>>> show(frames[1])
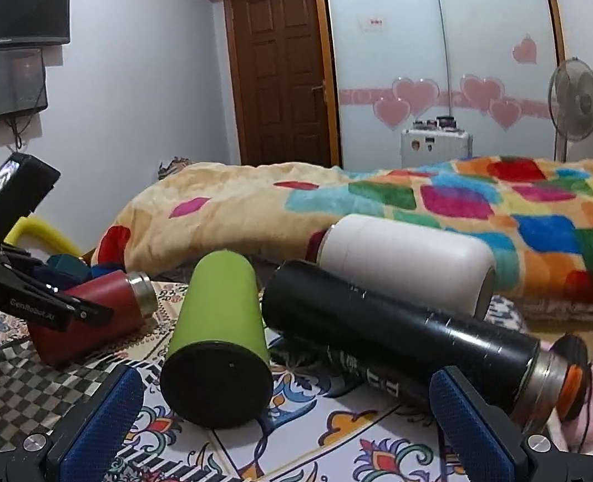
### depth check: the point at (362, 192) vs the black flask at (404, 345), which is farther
the point at (362, 192)

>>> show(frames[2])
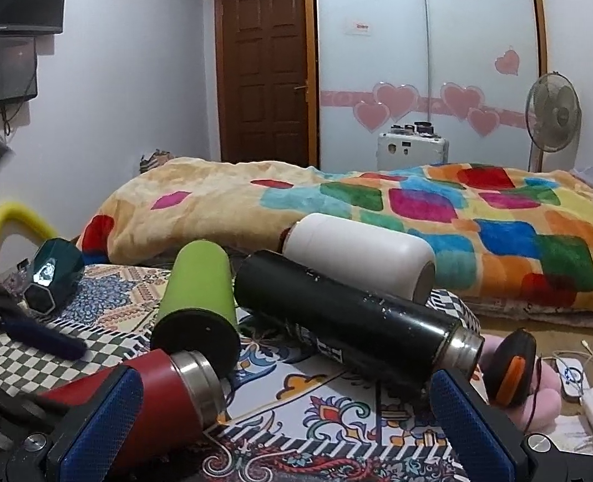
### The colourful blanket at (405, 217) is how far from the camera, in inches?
roughly 27.8 in

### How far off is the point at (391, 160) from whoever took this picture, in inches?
roughly 67.8 in

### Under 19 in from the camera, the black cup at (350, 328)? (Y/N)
Y

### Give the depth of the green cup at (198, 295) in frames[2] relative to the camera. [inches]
roughly 9.2 in

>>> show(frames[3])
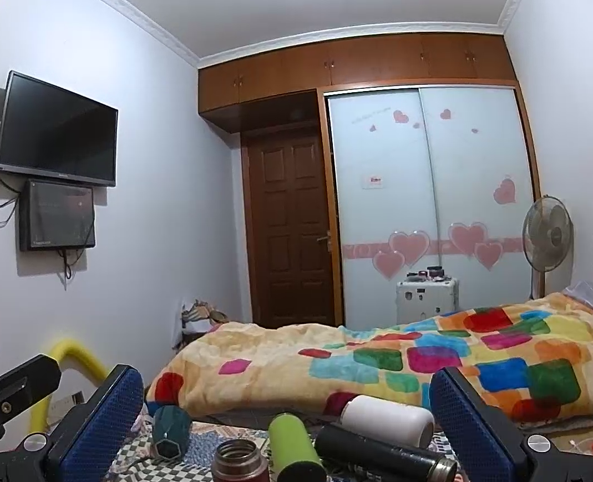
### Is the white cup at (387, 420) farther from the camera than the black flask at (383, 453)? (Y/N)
Y

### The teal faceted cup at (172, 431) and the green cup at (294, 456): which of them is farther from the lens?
the teal faceted cup

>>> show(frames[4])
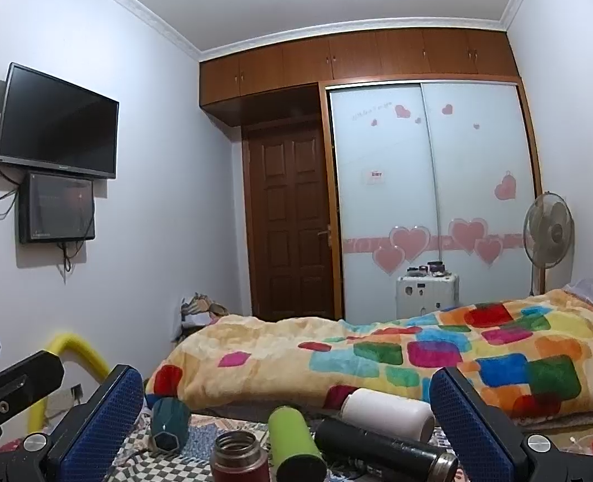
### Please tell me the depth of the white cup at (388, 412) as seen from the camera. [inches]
roughly 17.1 in

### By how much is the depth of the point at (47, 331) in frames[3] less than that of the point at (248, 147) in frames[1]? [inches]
68.5 in

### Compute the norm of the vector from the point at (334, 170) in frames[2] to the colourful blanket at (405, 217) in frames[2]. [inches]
roughly 61.1 in

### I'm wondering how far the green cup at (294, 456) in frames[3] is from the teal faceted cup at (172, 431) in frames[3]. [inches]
roughly 8.8 in

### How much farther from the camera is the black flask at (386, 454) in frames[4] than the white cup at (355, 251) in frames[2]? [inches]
2.7 in

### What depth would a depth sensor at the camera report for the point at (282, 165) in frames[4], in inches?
roughly 123.4 in

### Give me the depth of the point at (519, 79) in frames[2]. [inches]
roughly 65.6 in

